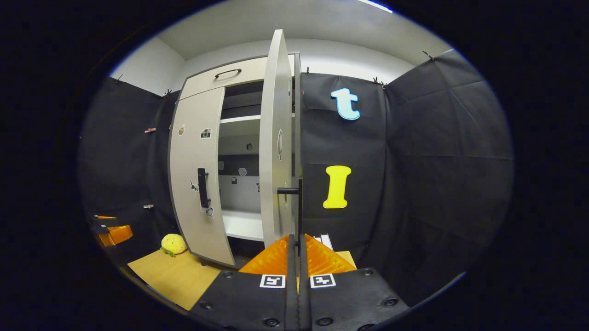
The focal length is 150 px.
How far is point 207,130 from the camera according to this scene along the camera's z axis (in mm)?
384

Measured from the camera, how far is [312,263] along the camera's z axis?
0.269 ft

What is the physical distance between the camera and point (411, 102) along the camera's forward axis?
60.2cm

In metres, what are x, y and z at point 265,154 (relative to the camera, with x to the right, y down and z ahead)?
(-0.026, -0.014, 0.124)

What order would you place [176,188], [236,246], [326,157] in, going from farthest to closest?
[326,157]
[236,246]
[176,188]

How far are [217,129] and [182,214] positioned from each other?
15.45 inches

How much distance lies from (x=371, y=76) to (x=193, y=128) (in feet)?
4.053

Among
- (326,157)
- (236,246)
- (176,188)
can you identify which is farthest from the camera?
(326,157)

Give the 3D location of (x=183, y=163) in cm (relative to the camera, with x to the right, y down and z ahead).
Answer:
(-37.8, -2.0, 39.3)

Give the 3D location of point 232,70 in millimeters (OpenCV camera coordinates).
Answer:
(-214, -380, 358)

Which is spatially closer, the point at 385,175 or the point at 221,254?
the point at 221,254

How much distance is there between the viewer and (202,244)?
0.446 metres

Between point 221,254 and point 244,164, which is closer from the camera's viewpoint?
point 221,254

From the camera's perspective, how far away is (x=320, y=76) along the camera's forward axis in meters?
0.754

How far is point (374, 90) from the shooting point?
2.611 feet

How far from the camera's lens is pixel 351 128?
81.0cm

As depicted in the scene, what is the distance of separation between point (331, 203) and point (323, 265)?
31.24 inches

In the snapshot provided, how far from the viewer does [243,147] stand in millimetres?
675

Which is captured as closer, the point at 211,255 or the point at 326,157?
the point at 211,255

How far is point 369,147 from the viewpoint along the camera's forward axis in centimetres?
82.3

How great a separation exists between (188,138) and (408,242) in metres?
1.193

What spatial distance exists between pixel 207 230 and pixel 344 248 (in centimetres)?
90.1

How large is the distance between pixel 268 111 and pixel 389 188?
963 millimetres
